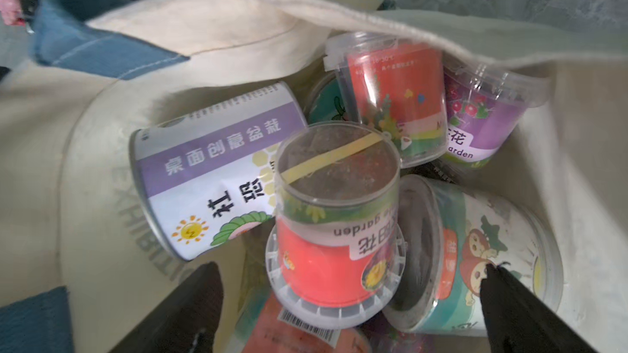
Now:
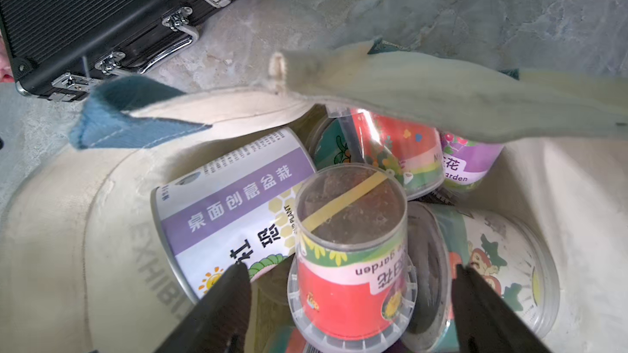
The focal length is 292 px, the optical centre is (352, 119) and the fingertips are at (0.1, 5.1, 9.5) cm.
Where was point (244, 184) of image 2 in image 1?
[228, 133]
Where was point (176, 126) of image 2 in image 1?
[146, 50]
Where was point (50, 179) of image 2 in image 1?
[20, 102]
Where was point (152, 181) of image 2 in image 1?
[137, 124]
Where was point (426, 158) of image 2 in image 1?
[428, 123]
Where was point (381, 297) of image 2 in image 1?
[362, 264]
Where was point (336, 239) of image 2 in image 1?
[315, 194]
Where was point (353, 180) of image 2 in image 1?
[345, 138]
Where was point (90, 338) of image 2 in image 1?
[59, 273]
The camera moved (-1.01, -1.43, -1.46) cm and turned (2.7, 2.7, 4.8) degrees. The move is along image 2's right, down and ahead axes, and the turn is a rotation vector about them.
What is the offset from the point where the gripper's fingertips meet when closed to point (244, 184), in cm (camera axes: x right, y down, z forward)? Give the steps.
Match in image 1: (228, 133)
Lens distortion: small
Without the rotation = (228, 133) rotated by (-2.7, -2.7, -4.8) degrees = (213, 158)
Parallax in x = 213 - 244 = -31 px
Pixels from centre = 213 - 352 = -139 px
Depth = (focal length * move right - pixels from centre * move ahead) / parallax = (292 * (-1.01) - (-139) * (-1.46)) / (-31) = (-294.92 - 202.94) / (-31) = -497.86 / (-31) = 16.1 cm
Right of the camera: about -6.0 cm
Down from the camera: about 3.4 cm
From the fingertips = (right, down, depth) - fingertips = (-6.0, 3.4, 16.1) - (0.1, 5.1, 9.5) = (-6.1, -1.7, 6.6) cm
Between the fingers? no
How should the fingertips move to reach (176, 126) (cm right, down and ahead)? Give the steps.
Match in image 1: (146, 50)
Lens distortion: small
Without the rotation = (146, 50) rotated by (-2.7, -2.7, -4.8) degrees = (122, 81)
Parallax in x = 122 - 176 = -54 px
Pixels from centre = 122 - 352 = -230 px
Depth = (focal length * move right - pixels from centre * move ahead) / parallax = (292 * (-1.01) - (-230) * (-1.46)) / (-54) = (-294.92 - 335.8) / (-54) = -630.72 / (-54) = 11.7 cm
Right of the camera = (x - centre x) * depth / focal length = (176 - 352) * 11.7 / 292 = -7.1 cm
Down from the camera = (y - centre y) * depth / focal length = (126 - 119) * 11.7 / 292 = 0.3 cm
From the fingertips = (right, down, depth) - fingertips = (-7.1, 0.3, 11.7) - (0.1, 5.1, 9.5) = (-7.2, -4.8, 2.2) cm
Between the fingers? no
